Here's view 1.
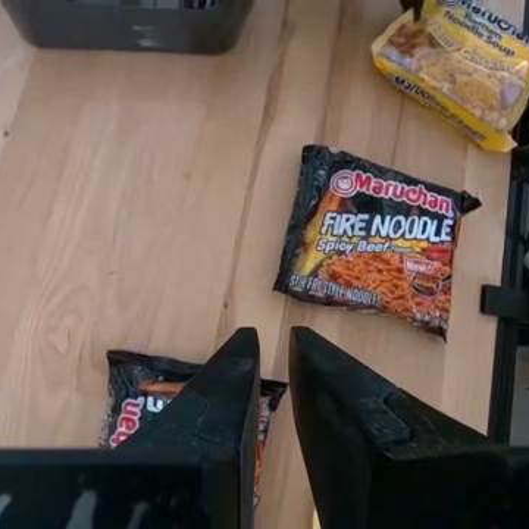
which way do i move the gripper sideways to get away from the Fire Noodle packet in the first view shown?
left
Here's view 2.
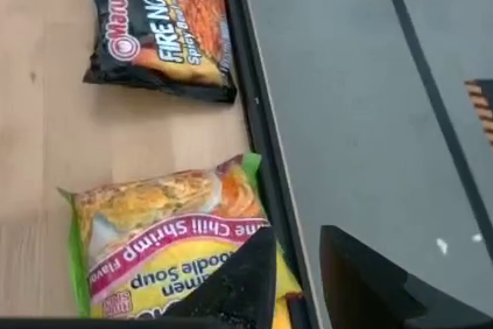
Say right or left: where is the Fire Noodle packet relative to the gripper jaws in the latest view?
left
